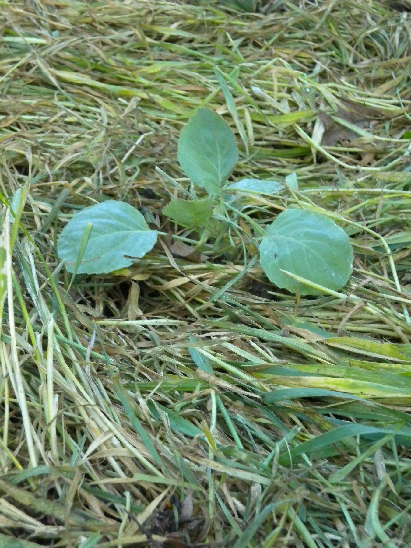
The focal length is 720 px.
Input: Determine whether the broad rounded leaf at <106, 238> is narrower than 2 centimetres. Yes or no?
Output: no
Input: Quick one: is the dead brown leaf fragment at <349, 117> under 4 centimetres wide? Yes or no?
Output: yes
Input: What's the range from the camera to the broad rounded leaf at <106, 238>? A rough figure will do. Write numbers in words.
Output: forty-three centimetres
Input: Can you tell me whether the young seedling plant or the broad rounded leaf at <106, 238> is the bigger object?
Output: the young seedling plant
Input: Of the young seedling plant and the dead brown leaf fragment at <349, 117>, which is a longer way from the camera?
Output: the dead brown leaf fragment
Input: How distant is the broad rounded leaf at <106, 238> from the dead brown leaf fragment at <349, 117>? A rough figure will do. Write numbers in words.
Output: twenty-three centimetres
